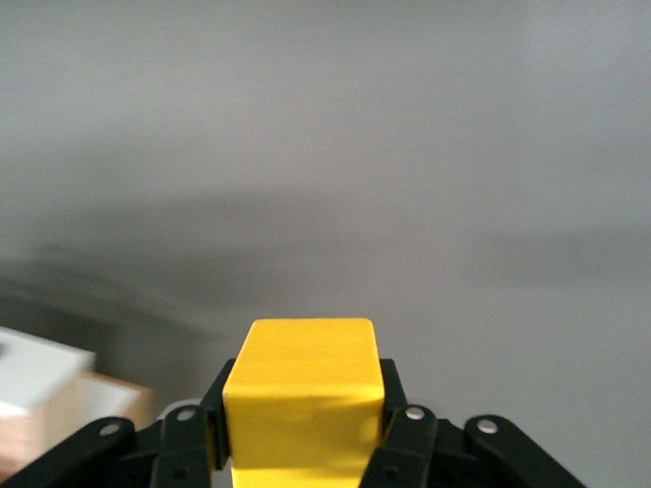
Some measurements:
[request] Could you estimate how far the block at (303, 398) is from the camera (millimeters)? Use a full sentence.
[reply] Looking through the camera, the block at (303, 398) is about 116 millimeters away.
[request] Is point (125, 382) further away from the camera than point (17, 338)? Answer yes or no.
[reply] Yes.
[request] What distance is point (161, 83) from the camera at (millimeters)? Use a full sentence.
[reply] The distance between the lens and point (161, 83) is 389 millimeters.
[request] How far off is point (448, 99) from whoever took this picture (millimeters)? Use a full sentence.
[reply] Point (448, 99) lies at roughly 368 millimeters from the camera.
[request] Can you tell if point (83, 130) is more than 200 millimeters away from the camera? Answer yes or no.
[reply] Yes.
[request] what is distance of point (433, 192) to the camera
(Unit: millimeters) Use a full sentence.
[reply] Looking through the camera, point (433, 192) is about 400 millimeters away.
